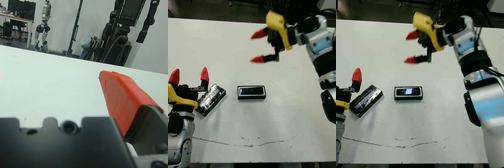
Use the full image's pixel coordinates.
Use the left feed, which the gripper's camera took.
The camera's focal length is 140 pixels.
Is the spot at (164, 16) nearer to the camera than the spot at (43, 93), or the other way round?
A) the spot at (164, 16)
B) the spot at (43, 93)
B
Which object lies further away from the lens, the spot at (35, 59) or the spot at (29, 16)?
A) the spot at (35, 59)
B) the spot at (29, 16)
B
For this image, is the spot at (163, 135) less than 0.2m away from the camera?
A) Yes
B) No
A
Given the spot at (85, 18) and the spot at (7, 62), return the one closer to the camera.
A) the spot at (85, 18)
B) the spot at (7, 62)
B
